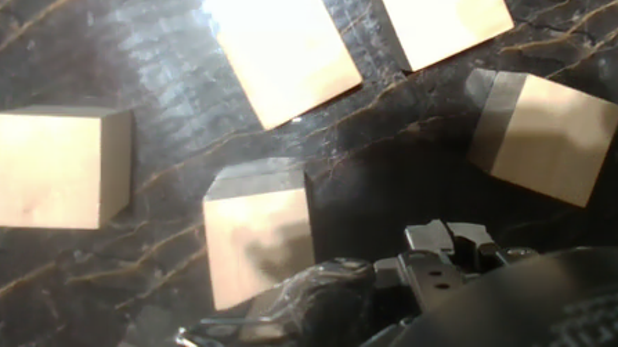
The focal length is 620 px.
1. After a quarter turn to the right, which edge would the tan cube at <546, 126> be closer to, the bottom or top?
Bottom
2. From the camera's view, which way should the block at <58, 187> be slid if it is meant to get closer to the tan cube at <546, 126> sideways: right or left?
Right
